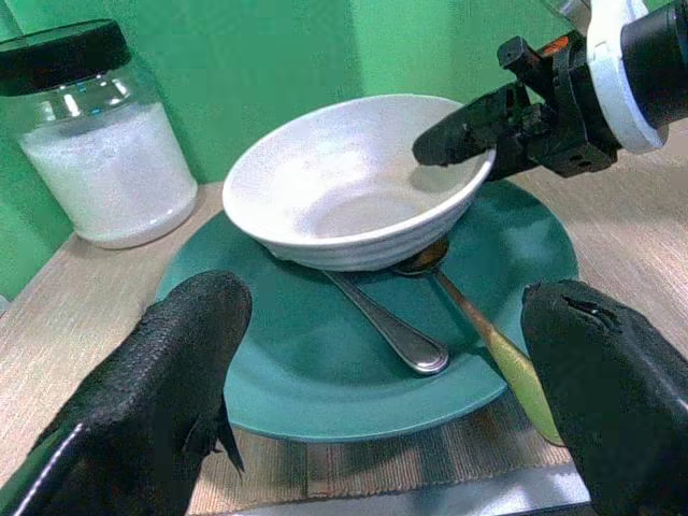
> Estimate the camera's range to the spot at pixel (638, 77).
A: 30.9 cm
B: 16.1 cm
B: 16.1 cm
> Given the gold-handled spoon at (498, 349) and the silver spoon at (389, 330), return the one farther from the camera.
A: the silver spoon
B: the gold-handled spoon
A: the silver spoon
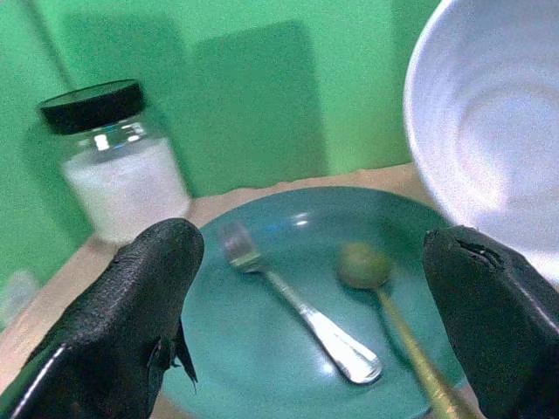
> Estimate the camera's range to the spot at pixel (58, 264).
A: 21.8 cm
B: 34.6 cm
B: 34.6 cm
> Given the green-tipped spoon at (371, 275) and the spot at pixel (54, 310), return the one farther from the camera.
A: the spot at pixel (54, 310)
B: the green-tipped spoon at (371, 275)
A: the spot at pixel (54, 310)
